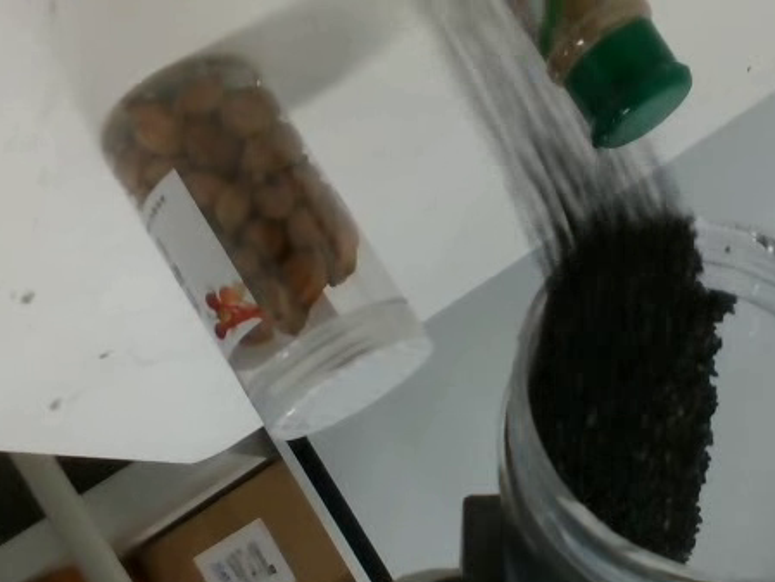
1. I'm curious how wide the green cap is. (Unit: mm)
~32 mm
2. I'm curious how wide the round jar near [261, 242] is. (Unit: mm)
~60 mm
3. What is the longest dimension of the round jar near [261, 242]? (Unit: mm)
~129 mm
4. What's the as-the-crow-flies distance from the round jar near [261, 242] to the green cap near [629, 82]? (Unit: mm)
~127 mm
